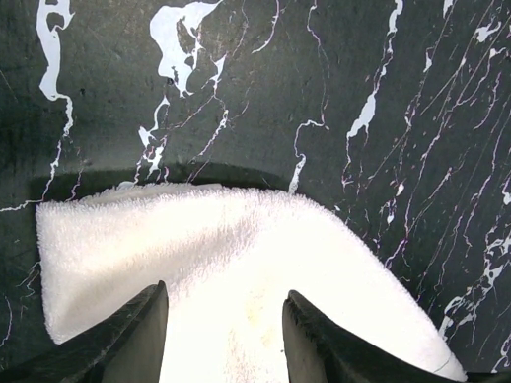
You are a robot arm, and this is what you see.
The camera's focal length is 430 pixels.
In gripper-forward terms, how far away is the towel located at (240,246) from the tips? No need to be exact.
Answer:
About 7 centimetres.
